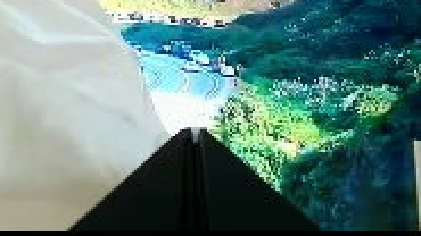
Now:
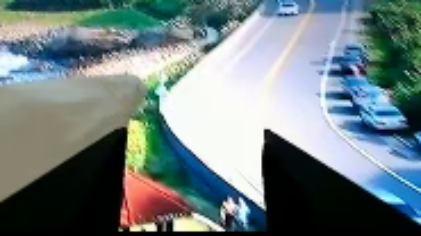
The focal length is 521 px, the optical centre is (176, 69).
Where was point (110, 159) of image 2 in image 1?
on the gripper
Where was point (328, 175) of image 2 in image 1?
on the gripper
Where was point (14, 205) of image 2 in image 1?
on the gripper
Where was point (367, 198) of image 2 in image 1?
on the gripper
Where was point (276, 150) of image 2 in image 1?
on the gripper
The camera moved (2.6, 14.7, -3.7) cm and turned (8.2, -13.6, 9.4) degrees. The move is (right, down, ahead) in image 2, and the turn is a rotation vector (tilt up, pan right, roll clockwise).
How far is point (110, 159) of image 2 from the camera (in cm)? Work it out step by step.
In image 1: it moves with the camera, so can't triangulate
Depth ≈ 14.1 cm
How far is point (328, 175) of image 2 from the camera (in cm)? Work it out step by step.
In image 1: it moves with the camera, so can't triangulate
Depth ≈ 12.8 cm
